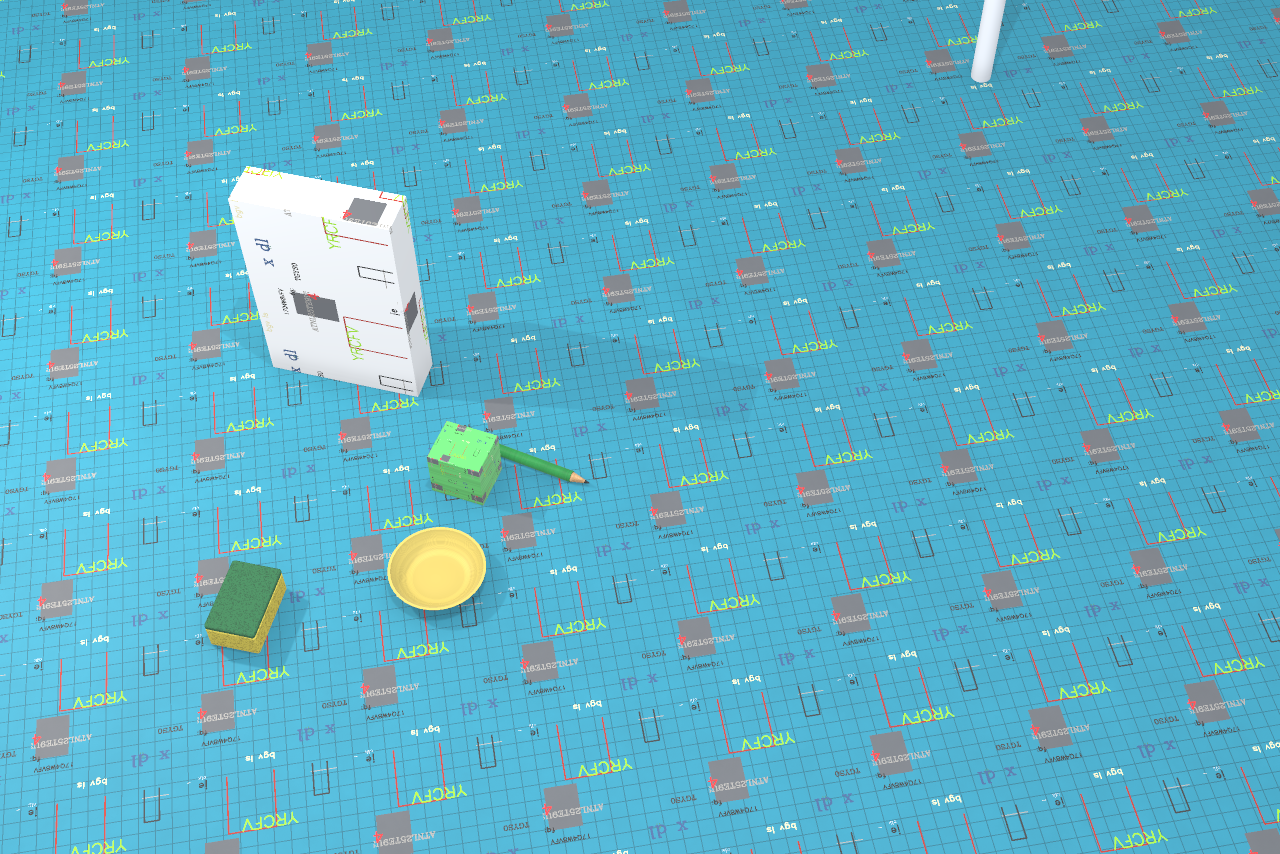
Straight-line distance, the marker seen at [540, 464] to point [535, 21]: 0.81 metres.
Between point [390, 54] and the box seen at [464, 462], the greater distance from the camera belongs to point [390, 54].
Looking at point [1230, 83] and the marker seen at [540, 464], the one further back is point [1230, 83].
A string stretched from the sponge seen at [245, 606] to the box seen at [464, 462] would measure 0.29 metres.
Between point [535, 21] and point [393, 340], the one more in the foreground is point [393, 340].
